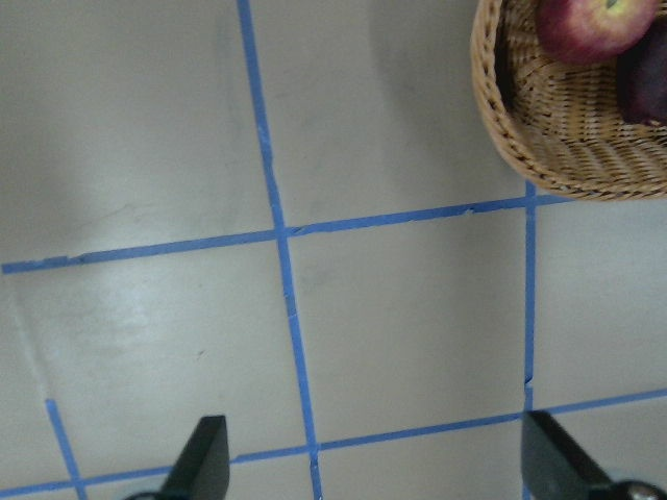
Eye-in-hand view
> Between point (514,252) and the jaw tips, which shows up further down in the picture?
In the picture, the jaw tips appear further down.
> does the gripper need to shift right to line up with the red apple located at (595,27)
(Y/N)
Y
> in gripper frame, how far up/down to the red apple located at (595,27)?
The gripper should go 196 millimetres up.
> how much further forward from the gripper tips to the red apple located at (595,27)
Close to 210 millimetres.
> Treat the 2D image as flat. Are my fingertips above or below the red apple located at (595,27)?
The fingertips appear below the red apple located at (595,27) in the 2D image.
